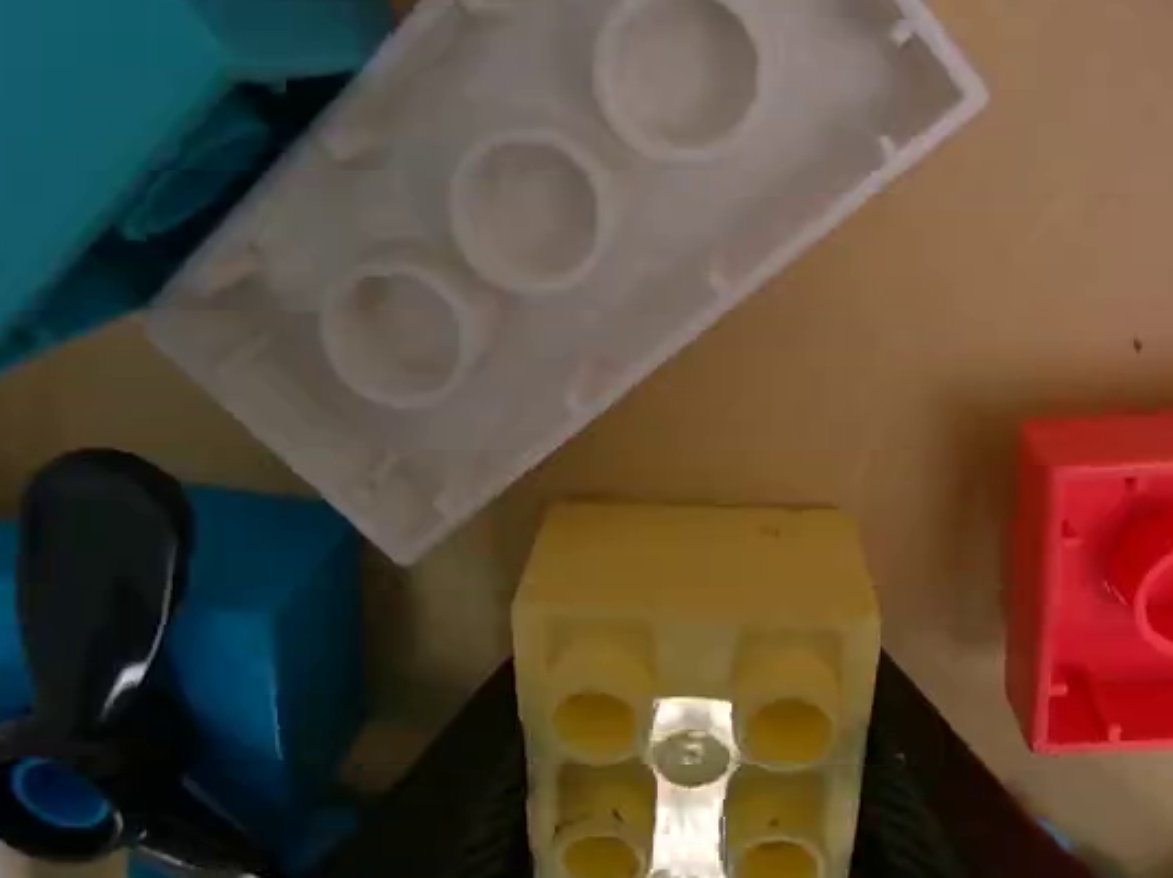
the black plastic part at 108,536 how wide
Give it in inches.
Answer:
0.5 in
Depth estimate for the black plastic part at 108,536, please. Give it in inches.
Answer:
2.7 in
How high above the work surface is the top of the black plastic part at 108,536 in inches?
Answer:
1.1 in
